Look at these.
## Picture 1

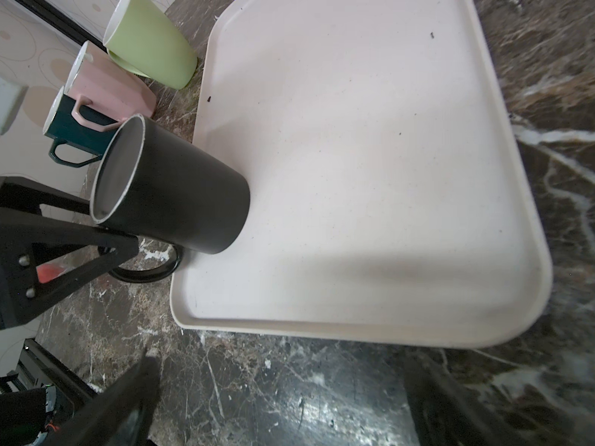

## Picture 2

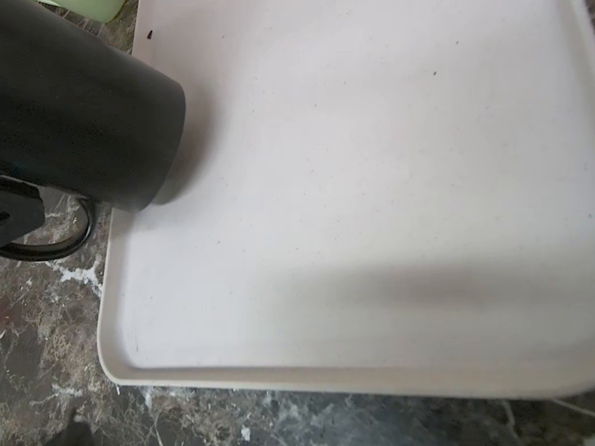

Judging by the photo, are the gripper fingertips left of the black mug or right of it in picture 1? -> right
